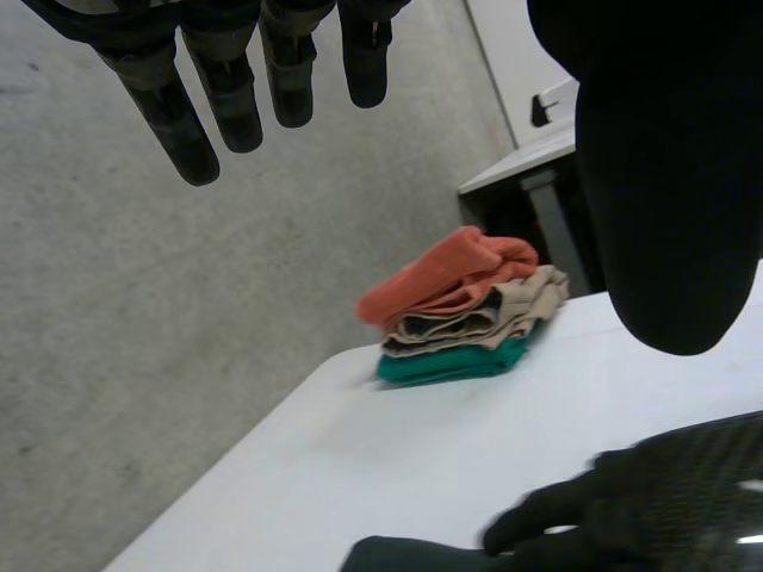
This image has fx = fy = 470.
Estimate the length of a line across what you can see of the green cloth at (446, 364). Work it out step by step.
Actual size ≈ 19.9 cm
Edge pixels: (377, 374), (521, 354)
Apparent size = sqrt((521 - 377)^2 + (374 - 354)^2) = 145 px
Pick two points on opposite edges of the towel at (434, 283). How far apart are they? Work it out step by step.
Actual size ≈ 23.7 cm
Edge pixels: (364, 321), (519, 239)
Apparent size = sqrt((519 - 364)^2 + (321 - 239)^2) = 175 px
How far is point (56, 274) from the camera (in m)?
0.576
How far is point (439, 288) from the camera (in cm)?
58.5
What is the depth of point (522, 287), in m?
0.574
